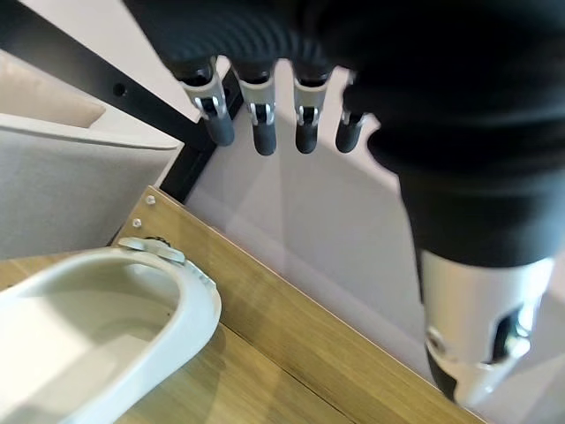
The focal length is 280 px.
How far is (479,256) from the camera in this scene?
0.064 metres

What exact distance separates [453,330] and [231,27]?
9.9 cm

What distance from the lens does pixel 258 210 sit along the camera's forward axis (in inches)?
18.72

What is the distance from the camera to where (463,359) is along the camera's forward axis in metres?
0.083

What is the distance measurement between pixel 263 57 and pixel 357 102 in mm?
30

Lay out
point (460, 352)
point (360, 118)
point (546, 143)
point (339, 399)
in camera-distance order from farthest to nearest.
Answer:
point (339, 399) → point (360, 118) → point (460, 352) → point (546, 143)

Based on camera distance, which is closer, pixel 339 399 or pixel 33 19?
pixel 33 19

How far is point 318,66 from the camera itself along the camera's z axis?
0.136 m

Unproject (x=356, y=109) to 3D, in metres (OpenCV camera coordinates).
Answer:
(0.016, -0.028, 0.066)

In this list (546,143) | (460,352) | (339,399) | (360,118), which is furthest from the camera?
(339,399)

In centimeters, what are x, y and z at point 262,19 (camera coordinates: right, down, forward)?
(-0.6, -4.7, 6.2)

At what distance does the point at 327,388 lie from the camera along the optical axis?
0.390m

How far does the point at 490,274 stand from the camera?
0.213 ft

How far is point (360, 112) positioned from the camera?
2.57 inches

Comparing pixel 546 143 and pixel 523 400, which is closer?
pixel 546 143

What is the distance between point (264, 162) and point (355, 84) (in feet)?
1.375

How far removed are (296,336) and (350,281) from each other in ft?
0.432

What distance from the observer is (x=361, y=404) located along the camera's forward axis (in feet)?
1.266

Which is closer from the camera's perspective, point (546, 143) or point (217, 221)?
point (546, 143)

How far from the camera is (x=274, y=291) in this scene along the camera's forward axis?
1.290 feet

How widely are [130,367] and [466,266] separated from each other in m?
0.215

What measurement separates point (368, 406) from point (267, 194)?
34.9cm

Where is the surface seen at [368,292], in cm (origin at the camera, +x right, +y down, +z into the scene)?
(13.2, 10.7, 45.7)
